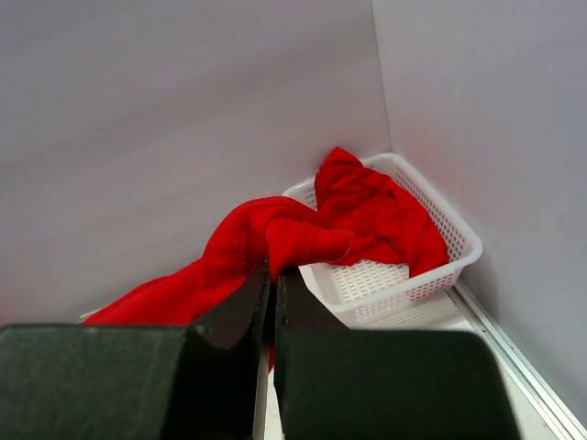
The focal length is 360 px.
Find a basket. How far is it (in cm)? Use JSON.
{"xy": [359, 302], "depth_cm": 51.1}
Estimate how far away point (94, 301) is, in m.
0.837
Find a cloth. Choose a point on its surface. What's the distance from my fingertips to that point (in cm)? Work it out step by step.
Where the fingertips would meet: at (278, 265), depth ≈ 14.9 cm
Cloth: at (359, 199), depth ≈ 75.6 cm
Ahead = object depth − fingertip depth = 75.6 − 14.9 = 60.7 cm
Right of the fingertips ≈ 14.5 cm
Down from the fingertips ≈ -7.2 cm
Straight-line distance = √(ahead² + right² + down²) = √(60.7² + 14.5² + (-7.2)²) = 62.8 cm
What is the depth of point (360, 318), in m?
0.562
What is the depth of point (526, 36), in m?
0.327
